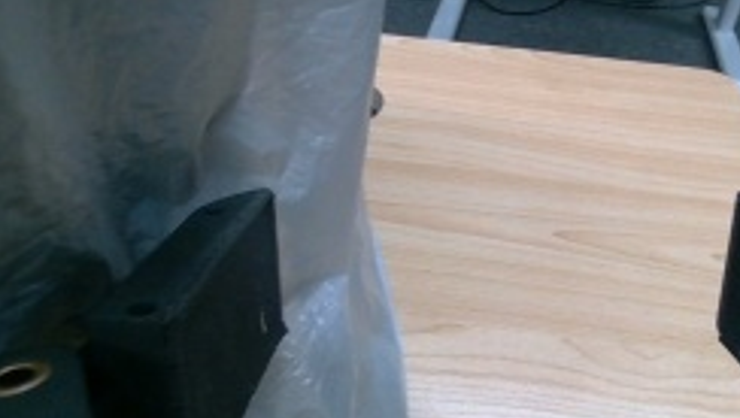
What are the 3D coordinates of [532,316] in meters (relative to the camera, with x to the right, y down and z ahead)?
(0.070, 0.046, 0.277)

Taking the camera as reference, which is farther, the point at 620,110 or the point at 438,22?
the point at 438,22

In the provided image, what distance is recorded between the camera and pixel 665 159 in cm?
35.0

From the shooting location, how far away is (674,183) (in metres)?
0.335

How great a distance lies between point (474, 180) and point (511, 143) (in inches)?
1.54

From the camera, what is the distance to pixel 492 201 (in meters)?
0.329

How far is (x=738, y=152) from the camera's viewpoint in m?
0.351

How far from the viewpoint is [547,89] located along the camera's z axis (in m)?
0.403

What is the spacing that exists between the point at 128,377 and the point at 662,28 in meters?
1.875

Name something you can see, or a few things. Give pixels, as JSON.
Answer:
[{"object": "liner", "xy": [74, 49]}]

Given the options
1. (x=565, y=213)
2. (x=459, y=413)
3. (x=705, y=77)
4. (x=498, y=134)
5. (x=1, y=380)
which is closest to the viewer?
(x=1, y=380)

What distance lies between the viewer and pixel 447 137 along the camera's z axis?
37.0 centimetres

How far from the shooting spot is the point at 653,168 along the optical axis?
1.131 ft

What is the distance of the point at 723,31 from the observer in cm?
158.9

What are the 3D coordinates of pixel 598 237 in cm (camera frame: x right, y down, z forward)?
(11.1, 1.4, 30.9)

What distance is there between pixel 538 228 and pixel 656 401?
0.100 metres

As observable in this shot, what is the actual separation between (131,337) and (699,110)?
1.297 ft

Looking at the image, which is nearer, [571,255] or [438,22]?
[571,255]
